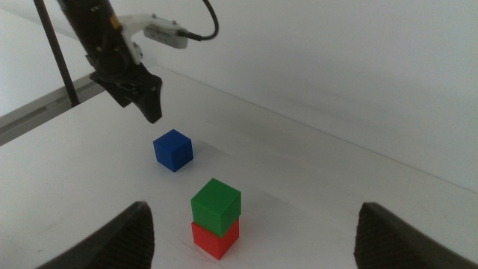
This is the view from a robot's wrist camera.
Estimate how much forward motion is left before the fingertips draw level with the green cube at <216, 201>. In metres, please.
About 0.289 meters along the axis.

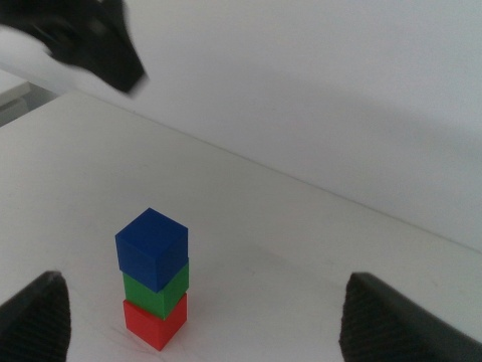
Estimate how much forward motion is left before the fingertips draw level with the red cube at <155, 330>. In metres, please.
About 0.296 meters along the axis.

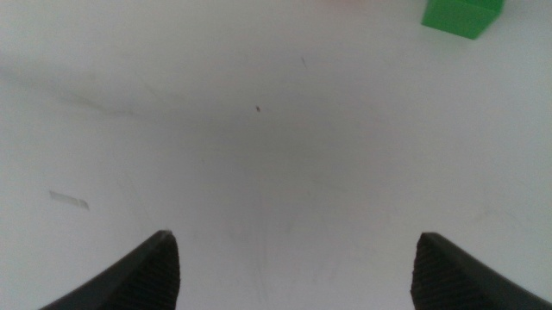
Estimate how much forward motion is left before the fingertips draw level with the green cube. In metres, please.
About 0.249 meters along the axis.

